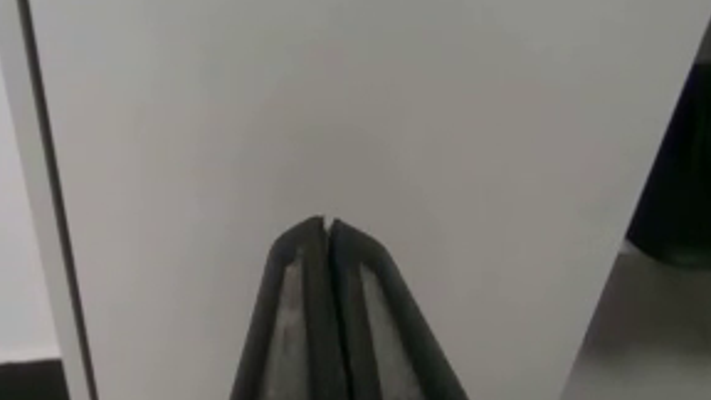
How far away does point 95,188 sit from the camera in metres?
0.288

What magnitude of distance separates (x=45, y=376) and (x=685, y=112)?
22.27 inches

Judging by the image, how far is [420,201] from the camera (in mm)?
331

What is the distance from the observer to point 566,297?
0.387 meters

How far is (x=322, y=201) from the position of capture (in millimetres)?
318

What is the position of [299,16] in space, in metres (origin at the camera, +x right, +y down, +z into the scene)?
(-0.019, -0.060, 0.271)

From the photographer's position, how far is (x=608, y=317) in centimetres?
72.6

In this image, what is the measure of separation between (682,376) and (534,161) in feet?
1.424

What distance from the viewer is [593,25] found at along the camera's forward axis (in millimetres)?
301

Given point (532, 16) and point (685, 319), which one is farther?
point (685, 319)

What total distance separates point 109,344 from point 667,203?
0.327 m

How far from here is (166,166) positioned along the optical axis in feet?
0.954

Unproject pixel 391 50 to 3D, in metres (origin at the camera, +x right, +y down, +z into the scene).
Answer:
(0.011, -0.051, 0.287)

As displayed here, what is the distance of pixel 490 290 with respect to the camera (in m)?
0.372

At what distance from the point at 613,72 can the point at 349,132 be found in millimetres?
100

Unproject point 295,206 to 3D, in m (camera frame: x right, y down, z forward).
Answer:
(-0.024, 0.003, 0.316)

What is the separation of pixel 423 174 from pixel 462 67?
4.6 centimetres

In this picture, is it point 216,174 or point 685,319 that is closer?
point 216,174

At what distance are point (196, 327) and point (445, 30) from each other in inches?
6.23

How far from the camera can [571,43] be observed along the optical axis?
303mm
